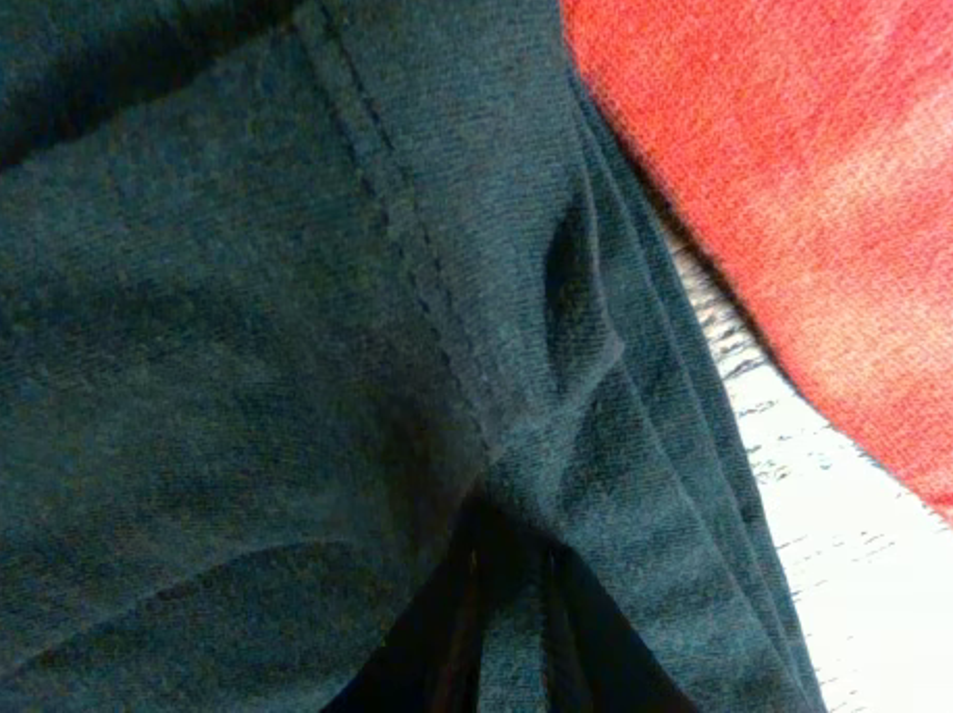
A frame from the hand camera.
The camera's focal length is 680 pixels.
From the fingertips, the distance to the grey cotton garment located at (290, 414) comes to 38 millimetres.
